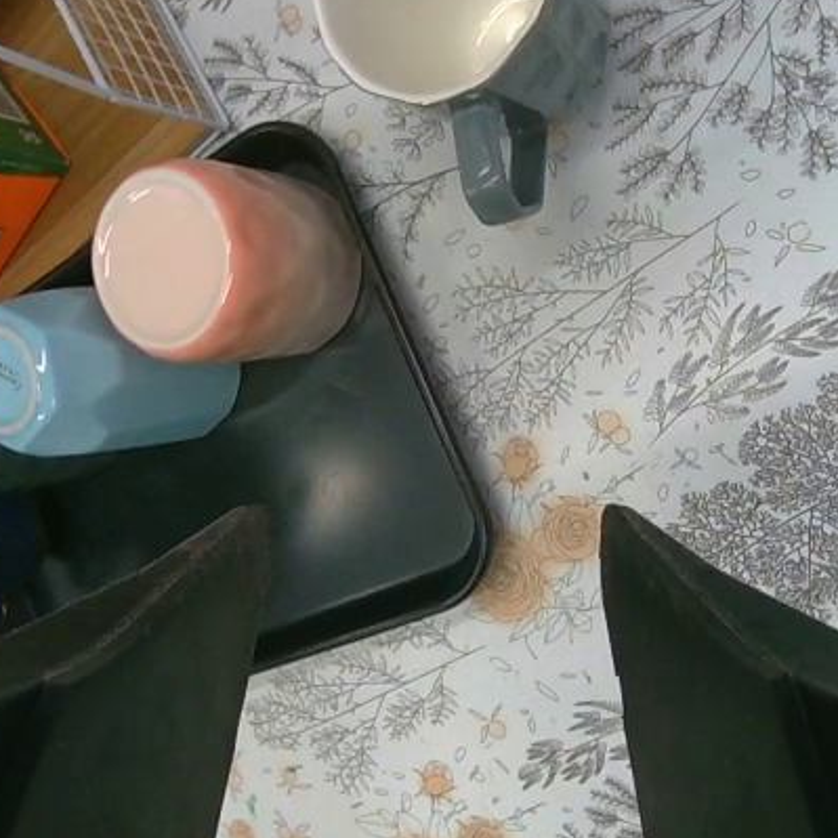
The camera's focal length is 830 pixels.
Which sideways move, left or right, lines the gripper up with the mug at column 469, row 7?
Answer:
right
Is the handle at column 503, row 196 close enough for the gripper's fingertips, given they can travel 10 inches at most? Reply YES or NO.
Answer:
YES
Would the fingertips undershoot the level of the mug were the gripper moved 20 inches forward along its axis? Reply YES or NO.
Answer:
NO
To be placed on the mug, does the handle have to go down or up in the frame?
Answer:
up
